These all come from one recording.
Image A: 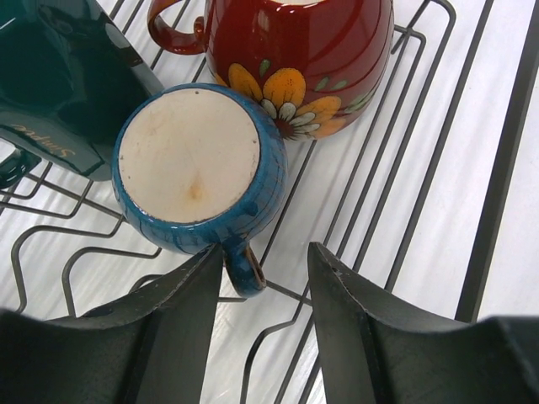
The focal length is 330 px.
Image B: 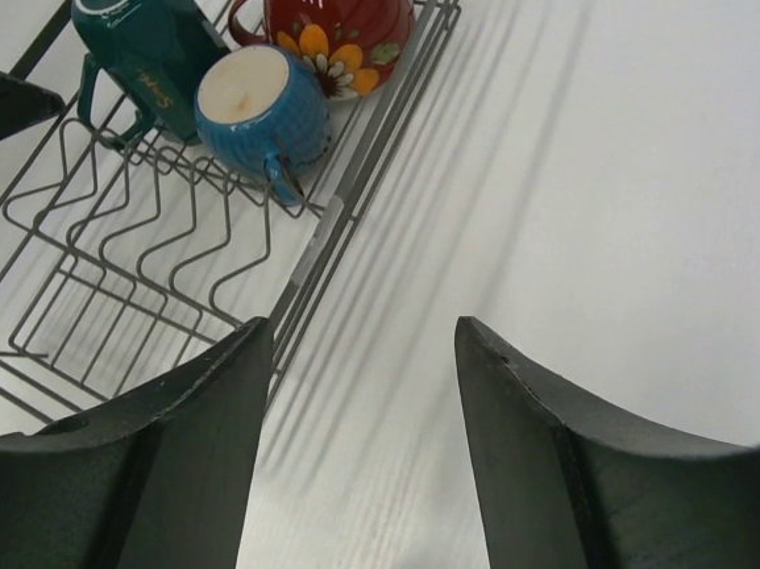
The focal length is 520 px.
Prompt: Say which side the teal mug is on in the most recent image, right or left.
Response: Left.

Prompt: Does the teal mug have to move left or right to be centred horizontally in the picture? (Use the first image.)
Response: Right.

